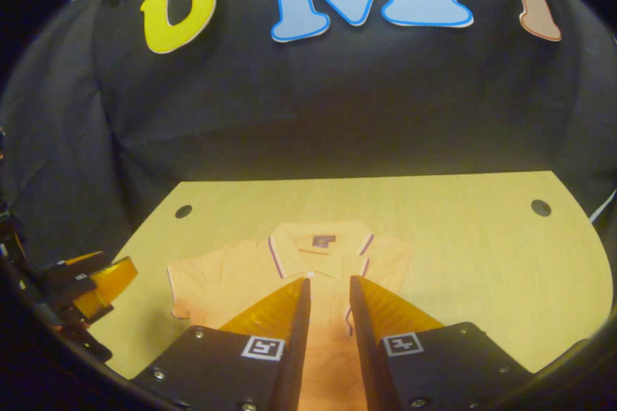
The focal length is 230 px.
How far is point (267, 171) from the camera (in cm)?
56.8
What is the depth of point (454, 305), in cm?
23.0
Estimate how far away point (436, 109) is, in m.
0.39
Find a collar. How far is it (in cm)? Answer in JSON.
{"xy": [293, 241], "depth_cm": 38.4}
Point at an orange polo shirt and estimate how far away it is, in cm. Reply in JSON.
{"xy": [330, 251], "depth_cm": 35.9}
